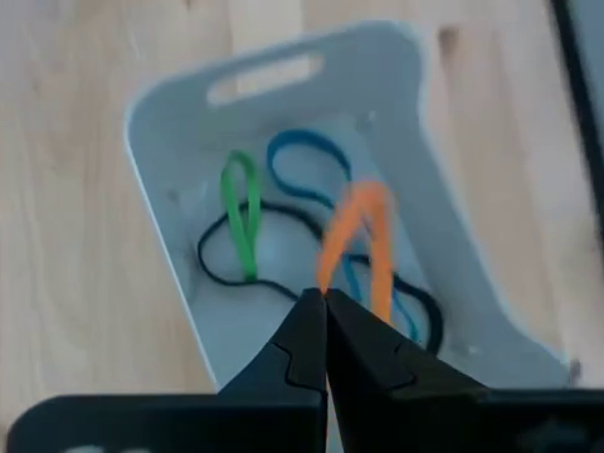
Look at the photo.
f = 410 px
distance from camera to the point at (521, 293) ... 259 mm
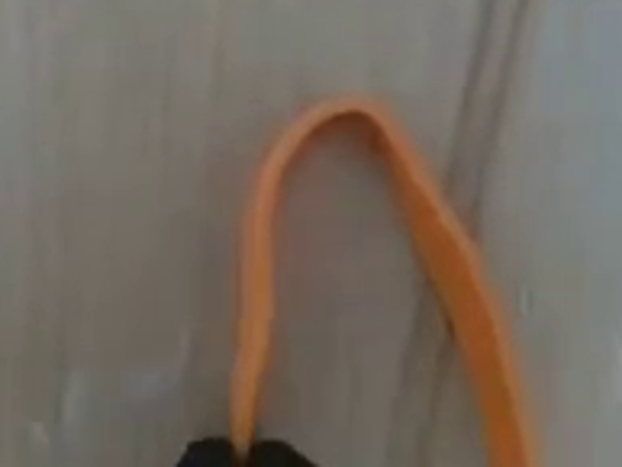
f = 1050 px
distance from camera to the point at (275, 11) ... 95 mm
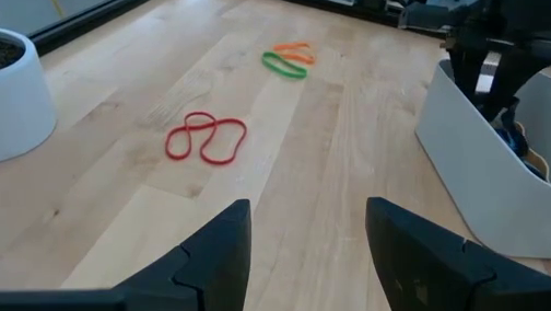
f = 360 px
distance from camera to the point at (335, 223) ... 284 mm
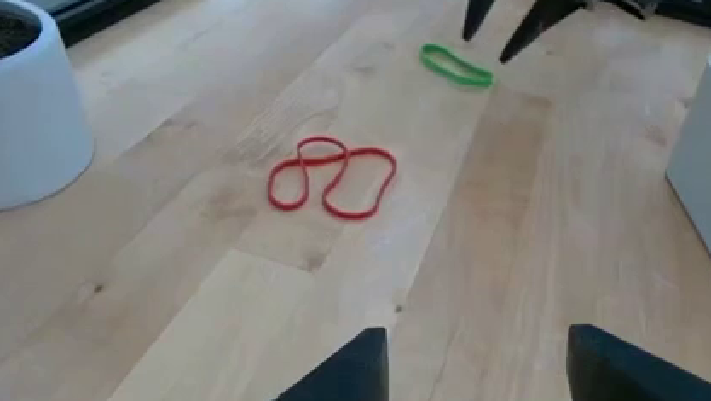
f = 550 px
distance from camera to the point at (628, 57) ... 512 mm
